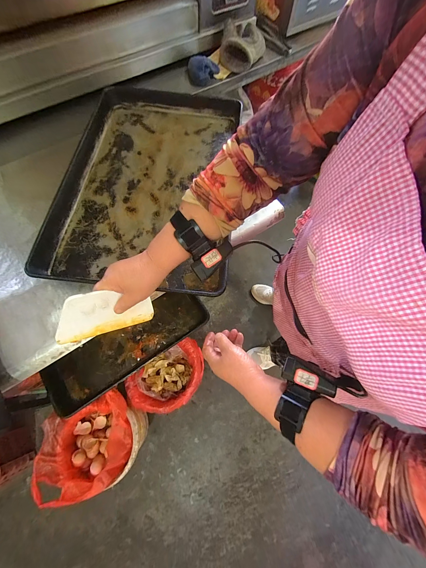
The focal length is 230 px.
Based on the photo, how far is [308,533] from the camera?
91.9cm

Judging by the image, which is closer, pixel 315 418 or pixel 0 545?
pixel 315 418

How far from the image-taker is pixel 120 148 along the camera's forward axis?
63.5 centimetres

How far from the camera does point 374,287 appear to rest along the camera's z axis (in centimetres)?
17.9

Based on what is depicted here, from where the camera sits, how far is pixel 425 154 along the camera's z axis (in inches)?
6.06

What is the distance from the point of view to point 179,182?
0.602 metres

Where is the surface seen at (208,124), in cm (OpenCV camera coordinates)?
(-1.4, -48.9, 69.1)

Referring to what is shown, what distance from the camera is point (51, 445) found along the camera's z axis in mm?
773

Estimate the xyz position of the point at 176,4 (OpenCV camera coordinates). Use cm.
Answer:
(-11.9, -90.6, 72.8)

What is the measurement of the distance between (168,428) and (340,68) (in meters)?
1.231

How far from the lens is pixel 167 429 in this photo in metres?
1.041

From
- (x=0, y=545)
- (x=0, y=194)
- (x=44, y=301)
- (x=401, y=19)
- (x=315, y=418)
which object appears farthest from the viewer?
(x=0, y=545)

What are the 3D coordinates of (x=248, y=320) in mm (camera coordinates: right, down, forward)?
(185, 192, 1222)

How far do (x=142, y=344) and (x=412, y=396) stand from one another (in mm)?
548

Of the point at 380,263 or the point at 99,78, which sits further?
the point at 99,78

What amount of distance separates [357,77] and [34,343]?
0.612 meters

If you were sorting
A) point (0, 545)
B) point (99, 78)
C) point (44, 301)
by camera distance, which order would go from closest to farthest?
point (44, 301) → point (99, 78) → point (0, 545)

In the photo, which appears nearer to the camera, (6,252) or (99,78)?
(6,252)

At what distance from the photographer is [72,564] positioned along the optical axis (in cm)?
89.6

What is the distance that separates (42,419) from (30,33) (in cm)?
135.3

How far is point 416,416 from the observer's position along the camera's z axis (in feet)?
0.592

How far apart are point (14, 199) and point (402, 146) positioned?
76.0 cm

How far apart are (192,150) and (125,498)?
4.405 ft
